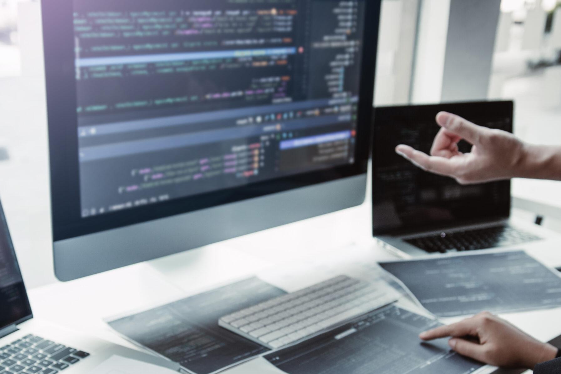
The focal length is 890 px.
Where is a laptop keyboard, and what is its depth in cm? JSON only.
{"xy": [470, 240], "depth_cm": 148.3}
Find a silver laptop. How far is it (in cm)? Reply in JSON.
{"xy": [448, 201], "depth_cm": 153.9}
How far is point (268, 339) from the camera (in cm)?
111.5
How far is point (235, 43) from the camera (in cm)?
119.2
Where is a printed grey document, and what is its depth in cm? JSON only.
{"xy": [379, 363], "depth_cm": 107.3}
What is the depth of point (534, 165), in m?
1.27
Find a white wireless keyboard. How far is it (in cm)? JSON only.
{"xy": [307, 311], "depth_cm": 118.6}
